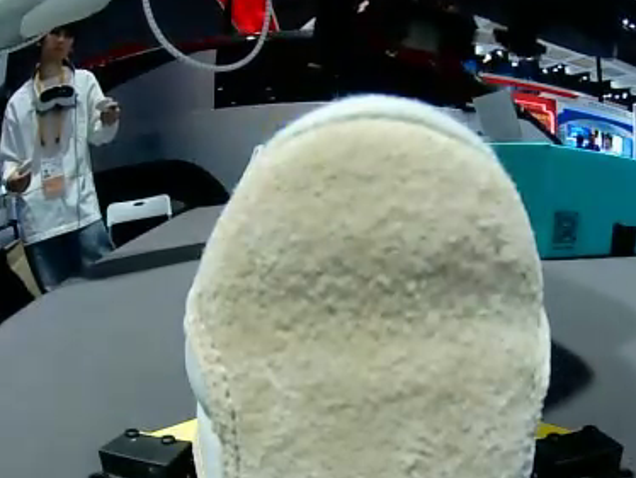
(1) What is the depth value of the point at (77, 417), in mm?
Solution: 153 millimetres
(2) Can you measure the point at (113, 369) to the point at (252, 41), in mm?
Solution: 2740 millimetres
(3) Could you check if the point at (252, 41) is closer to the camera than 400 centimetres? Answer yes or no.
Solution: Yes
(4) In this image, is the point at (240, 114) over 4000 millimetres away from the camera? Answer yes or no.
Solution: No
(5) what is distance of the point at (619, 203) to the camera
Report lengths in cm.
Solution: 35.2 centimetres
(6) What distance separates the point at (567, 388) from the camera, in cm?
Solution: 15.0 centimetres
